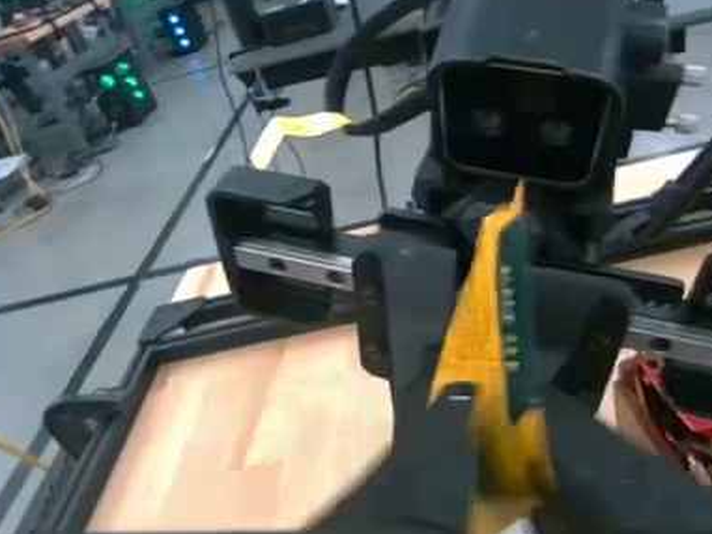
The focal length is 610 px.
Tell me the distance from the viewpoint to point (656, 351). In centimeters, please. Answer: Roughly 16.6 centimeters.
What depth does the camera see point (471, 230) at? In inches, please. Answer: About 6.8 inches.
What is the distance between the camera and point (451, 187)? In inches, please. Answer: That's 7.2 inches.
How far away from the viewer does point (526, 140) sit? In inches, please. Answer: Depth: 6.4 inches.
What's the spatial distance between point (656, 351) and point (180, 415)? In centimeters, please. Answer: Best guess: 48.3 centimeters.
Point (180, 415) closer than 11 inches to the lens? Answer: No
